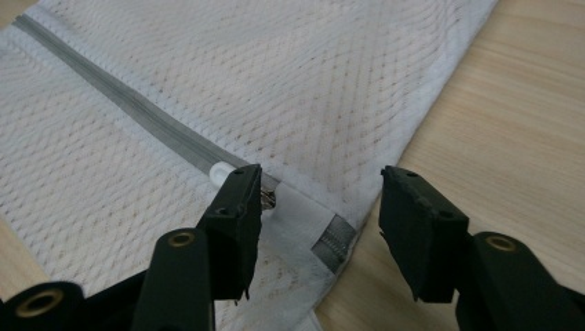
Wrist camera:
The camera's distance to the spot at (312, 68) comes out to 6.0 inches.
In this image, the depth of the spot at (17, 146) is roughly 6.7 inches.
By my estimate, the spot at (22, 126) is 6.9 inches from the camera.
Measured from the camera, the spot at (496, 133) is 4.9 inches away.
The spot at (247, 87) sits 6.2 inches from the camera.
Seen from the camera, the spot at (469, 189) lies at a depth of 4.6 inches.
